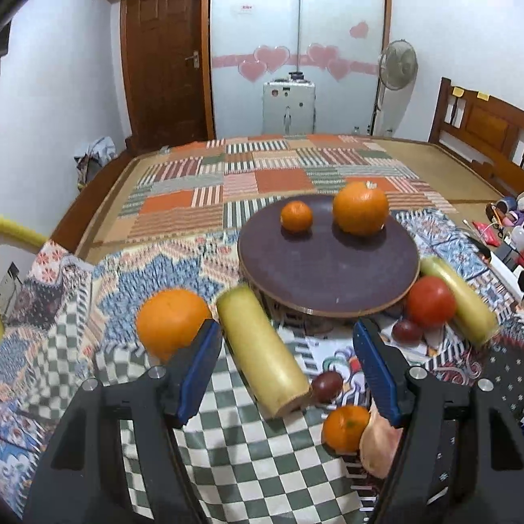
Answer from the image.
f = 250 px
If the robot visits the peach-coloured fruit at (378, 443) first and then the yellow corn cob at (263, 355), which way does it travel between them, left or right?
Left
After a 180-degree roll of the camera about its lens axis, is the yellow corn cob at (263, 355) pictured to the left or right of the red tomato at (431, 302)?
Right
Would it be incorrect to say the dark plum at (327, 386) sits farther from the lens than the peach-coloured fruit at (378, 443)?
No
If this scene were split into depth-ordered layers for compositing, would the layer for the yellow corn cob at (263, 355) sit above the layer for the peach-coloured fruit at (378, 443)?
No
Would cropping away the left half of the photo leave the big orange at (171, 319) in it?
No
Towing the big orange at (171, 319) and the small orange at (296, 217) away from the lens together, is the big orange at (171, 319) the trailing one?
Yes
